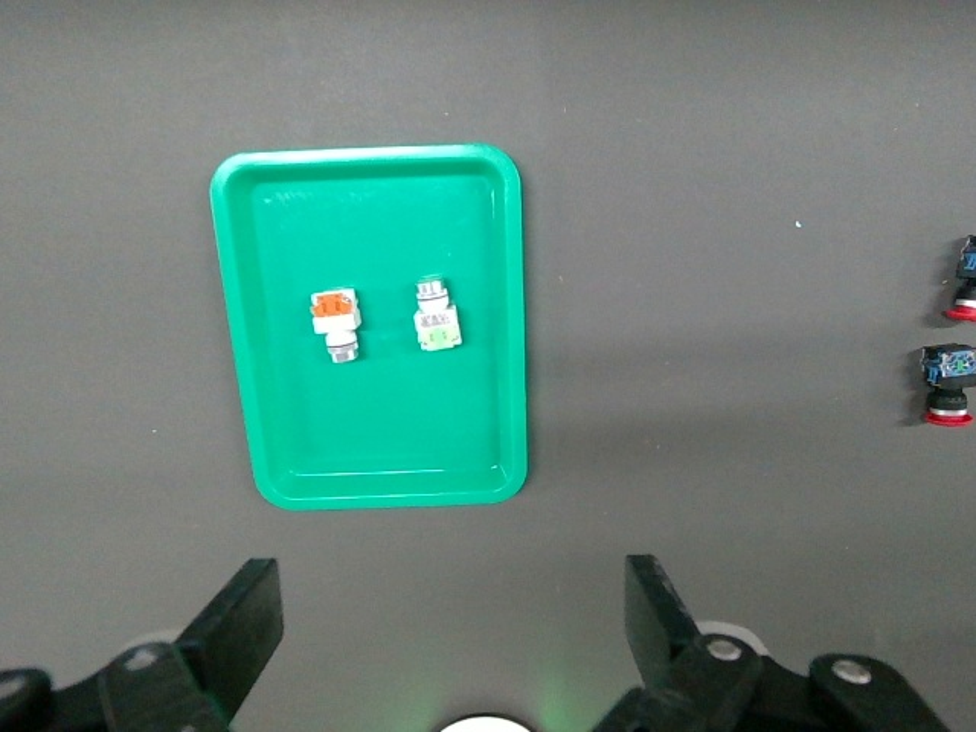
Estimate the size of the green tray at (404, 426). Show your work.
Physical size ≈ 33.2 cm
Edge pixels: (363, 148), (378, 506)
Size in pixels = √((378 − 363)² + (506 − 148)²) = 358 px
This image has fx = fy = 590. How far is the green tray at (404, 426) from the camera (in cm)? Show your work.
Depth = focal length × physical size ÷ size in pixels = 590 × 33.2 ÷ 358 = 54.7 cm
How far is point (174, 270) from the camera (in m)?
0.542
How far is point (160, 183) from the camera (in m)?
0.521
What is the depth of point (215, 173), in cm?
51.9
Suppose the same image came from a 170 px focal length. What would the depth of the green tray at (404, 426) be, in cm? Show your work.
Depth = focal length × physical size ÷ size in pixels = 170 × 33.2 ÷ 358 = 15.8 cm
